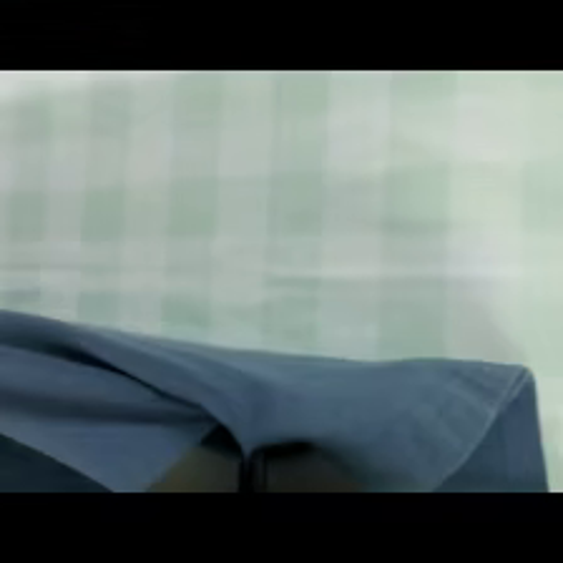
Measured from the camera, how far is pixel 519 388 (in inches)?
12.58

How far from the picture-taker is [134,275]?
0.433 m

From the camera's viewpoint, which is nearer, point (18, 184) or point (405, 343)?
point (405, 343)

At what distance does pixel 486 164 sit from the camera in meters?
0.340

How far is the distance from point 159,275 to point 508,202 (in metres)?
0.236

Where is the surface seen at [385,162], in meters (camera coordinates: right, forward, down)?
(0.089, 0.361, -0.095)

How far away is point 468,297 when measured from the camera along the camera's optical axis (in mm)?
337

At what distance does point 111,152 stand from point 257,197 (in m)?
0.134

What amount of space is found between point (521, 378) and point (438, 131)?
154 millimetres

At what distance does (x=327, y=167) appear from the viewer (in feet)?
1.237

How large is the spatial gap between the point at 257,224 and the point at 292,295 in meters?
0.055

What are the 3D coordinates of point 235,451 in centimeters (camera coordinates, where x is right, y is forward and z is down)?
(-0.3, 15.9, 3.8)

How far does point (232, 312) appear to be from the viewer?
1.307 feet

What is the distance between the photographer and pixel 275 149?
1.287ft

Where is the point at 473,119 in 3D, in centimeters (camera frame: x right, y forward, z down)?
(13.7, 34.4, -11.5)

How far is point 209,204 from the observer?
1.338ft

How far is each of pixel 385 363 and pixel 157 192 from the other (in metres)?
0.208

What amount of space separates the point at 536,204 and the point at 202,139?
22.5 cm

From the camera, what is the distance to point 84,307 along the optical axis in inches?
17.78
